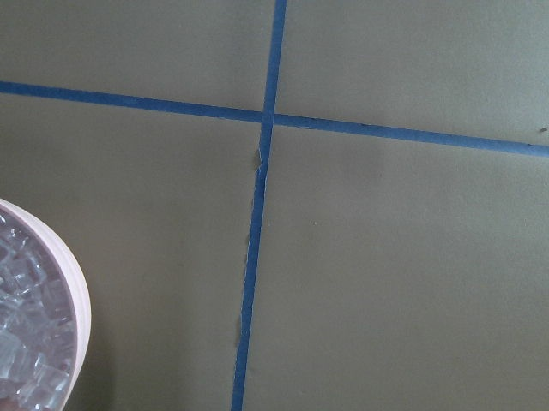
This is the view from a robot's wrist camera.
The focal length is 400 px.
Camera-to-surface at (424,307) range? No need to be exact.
14 inches.

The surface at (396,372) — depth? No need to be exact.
14 inches.

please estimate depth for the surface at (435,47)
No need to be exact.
14 inches.

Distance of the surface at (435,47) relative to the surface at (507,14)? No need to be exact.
3 inches.

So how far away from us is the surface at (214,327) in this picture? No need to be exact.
14 inches.

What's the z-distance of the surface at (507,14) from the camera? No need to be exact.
15 inches.

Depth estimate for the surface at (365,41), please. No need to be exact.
14 inches.

